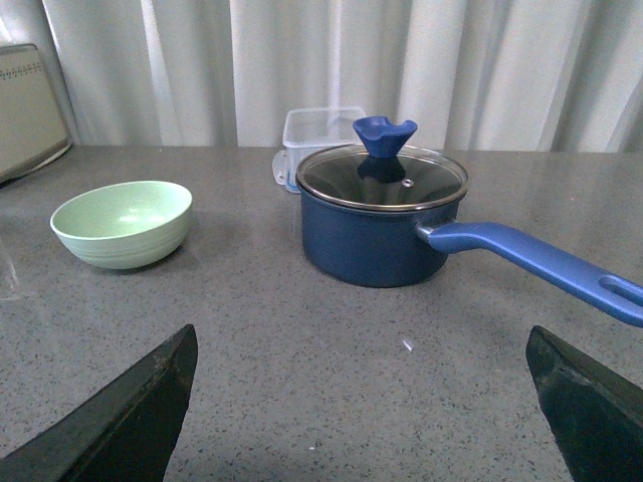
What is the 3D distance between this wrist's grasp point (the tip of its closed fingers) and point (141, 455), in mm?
52

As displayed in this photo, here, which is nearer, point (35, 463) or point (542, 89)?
point (35, 463)

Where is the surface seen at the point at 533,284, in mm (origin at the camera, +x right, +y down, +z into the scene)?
(209, 38, 392)

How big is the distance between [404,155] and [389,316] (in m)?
0.176

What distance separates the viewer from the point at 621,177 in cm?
64.5

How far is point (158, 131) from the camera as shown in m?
0.766

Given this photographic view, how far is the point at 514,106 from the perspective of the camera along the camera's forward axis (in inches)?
28.04

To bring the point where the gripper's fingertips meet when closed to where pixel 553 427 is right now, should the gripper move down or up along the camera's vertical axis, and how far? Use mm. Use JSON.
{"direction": "down", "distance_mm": 19}

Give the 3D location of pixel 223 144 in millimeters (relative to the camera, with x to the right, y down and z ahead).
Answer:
(-193, -199, 781)

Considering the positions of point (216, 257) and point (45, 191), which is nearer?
point (216, 257)

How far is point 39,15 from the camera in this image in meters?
0.666

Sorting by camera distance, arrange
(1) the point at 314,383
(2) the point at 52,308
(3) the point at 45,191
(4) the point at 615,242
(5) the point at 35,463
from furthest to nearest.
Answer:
1. (3) the point at 45,191
2. (4) the point at 615,242
3. (2) the point at 52,308
4. (1) the point at 314,383
5. (5) the point at 35,463

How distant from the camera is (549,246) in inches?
10.75

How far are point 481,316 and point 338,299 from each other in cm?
12.8

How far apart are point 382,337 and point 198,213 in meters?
0.310

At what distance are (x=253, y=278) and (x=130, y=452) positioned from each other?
1.080 ft

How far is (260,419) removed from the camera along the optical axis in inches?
10.38

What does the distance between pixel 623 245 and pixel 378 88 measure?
45.1 centimetres

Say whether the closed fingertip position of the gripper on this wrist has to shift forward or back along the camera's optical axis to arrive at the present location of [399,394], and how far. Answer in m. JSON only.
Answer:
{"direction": "forward", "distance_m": 0.181}

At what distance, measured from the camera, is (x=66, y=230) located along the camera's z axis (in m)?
0.388

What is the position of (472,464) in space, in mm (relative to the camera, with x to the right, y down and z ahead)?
(90, 131, 238)

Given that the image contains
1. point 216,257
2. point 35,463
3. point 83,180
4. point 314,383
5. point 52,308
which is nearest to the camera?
point 35,463

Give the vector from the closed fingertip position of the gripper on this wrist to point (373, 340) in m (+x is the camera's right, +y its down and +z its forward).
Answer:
(0.034, 0.055, 0.226)

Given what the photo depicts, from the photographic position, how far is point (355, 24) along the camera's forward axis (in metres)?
0.650

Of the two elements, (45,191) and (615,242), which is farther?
(45,191)

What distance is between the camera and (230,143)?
78.3 cm

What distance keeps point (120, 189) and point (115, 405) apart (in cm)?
44.1
